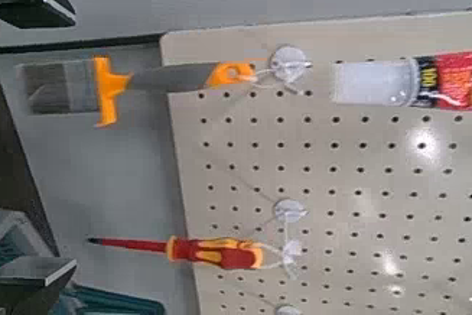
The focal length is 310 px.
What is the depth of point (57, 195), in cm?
48.9
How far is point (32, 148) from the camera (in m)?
0.461
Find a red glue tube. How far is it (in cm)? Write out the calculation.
Position in the image: (469, 80)
Edges: (433, 57), (433, 107)
Apparent size = 107 - 57 = 50 px
Physical size ≈ 3.5 cm
Distance from the camera = focal length * physical size / apparent size = 310 * 3.5 / 50 = 21.7 cm
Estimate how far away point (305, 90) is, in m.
0.324
